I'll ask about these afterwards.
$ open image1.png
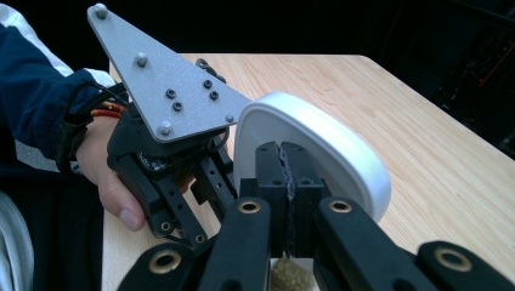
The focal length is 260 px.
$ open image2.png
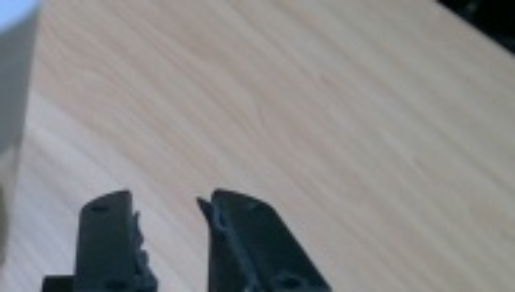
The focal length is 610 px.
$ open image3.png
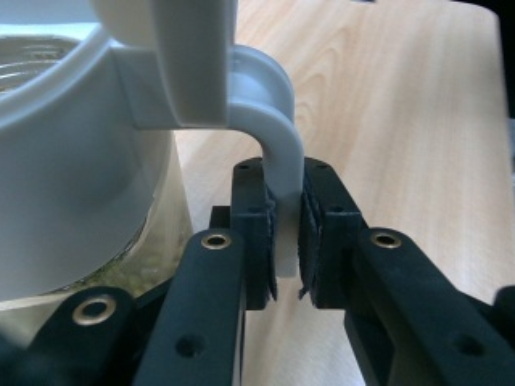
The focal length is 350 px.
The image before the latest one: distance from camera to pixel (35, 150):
268 mm.
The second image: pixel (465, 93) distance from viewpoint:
451 mm.
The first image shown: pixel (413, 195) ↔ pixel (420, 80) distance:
1692 mm.
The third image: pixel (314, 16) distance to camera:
308 mm.
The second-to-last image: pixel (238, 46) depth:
394 mm.
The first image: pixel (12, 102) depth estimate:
217 mm.
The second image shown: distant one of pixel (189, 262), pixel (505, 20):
Pixel (505, 20).
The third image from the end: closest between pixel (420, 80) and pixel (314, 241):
Pixel (314, 241).
